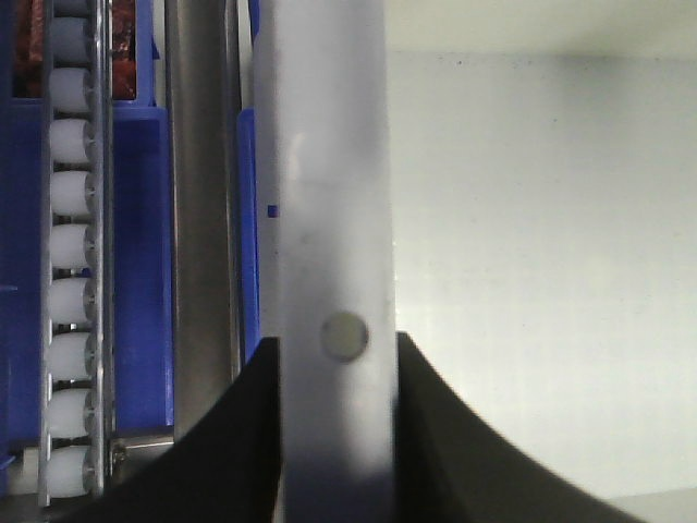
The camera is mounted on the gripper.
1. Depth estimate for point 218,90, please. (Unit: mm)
Approx. 366 mm
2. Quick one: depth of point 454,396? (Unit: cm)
Approx. 9 cm
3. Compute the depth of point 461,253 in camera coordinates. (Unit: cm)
Approx. 28 cm
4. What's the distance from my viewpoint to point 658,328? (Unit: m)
Approx. 0.30 m
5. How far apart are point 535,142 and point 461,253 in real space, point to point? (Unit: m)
Approx. 0.07 m
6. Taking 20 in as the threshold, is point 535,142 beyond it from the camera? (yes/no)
No
